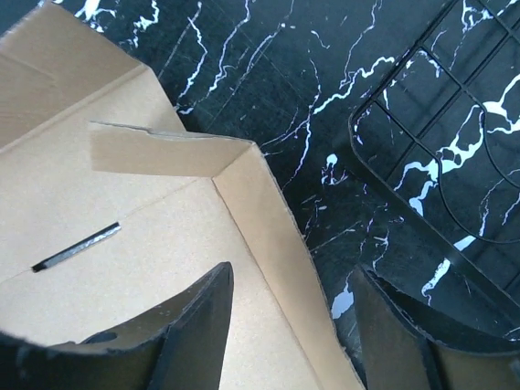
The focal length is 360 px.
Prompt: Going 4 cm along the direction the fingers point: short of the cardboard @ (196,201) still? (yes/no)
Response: Yes.

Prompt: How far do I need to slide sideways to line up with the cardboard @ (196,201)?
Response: 56 mm to the left.

